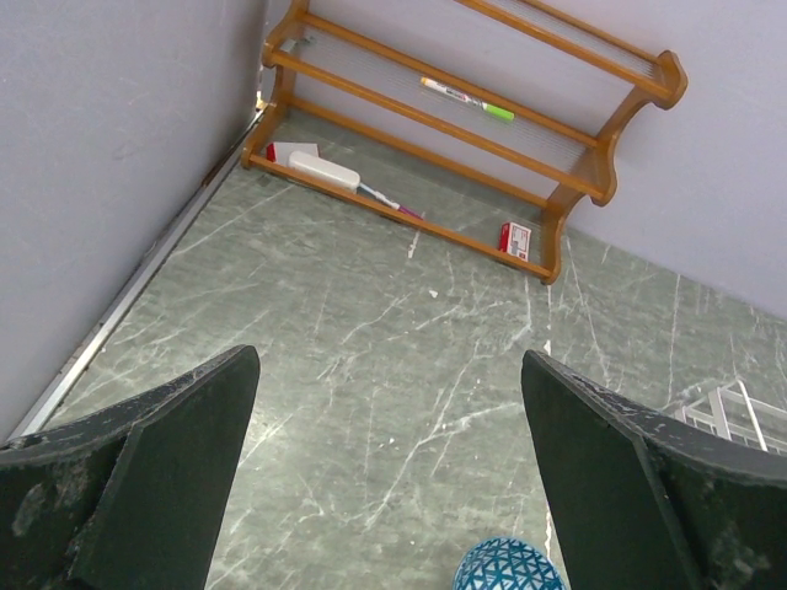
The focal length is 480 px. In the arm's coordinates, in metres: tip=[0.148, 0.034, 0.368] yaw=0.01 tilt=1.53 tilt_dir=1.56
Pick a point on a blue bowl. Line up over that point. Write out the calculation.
Blue bowl: pixel (507, 569)
Where the gripper would land: (262, 553)
Gap right in the picture ≈ 0.217 m
Gap up in the picture ≈ -0.007 m
Picture right, in the arm's axes = (cos(yaw), sin(yaw)) = (cos(0.01), sin(0.01)) = (1.000, 0.010)
Picture up, in the arm's axes = (-sin(yaw), cos(yaw)) = (-0.010, 1.000)
Move = gap right × picture right + gap up × picture up = 0.217 × (1.000, 0.010) + (-0.007) × (-0.010, 1.000) = (0.217, -0.005) m
New position = tip + move = (0.148, 0.034) + (0.217, -0.005) = (0.365, 0.029) m
Length of the move = √(0.217² + (-0.005)²) = 0.217 m
Lined up already (within 0.02 m)? 0.217 ≥ 0.02, so no
